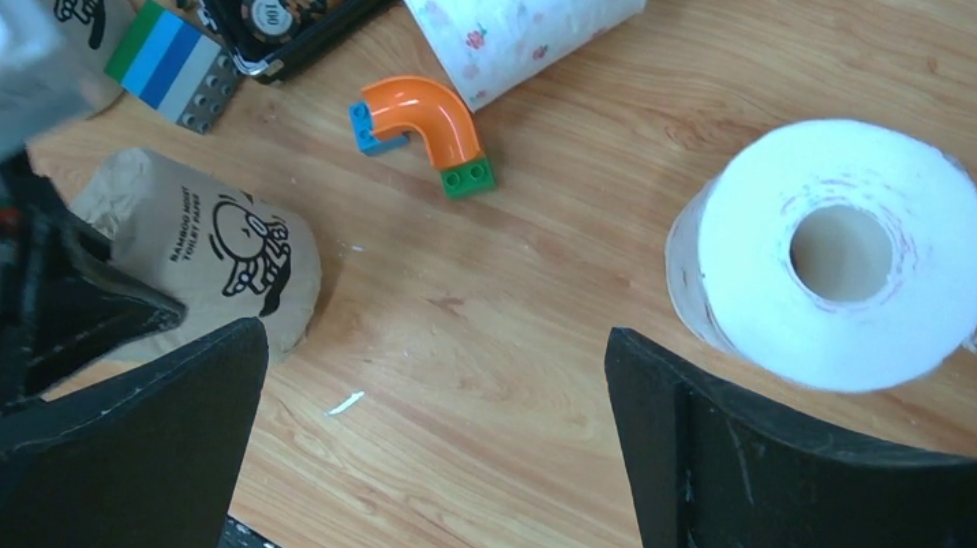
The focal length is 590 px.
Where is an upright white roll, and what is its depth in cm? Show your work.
Position in the image: (839, 247)
Edges: (792, 380), (872, 126)
Size in pixels = √((872 − 792)² + (380 − 126)²) = 266 px
True size ≈ 10.7 cm
Distance from the camera = focal length × true size / size in pixels = 590 × 10.7 / 266 = 23.7 cm
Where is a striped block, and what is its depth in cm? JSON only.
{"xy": [171, 63], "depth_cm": 41.1}
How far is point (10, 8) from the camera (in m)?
0.148
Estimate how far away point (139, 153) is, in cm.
28.5
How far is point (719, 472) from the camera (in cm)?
8.3
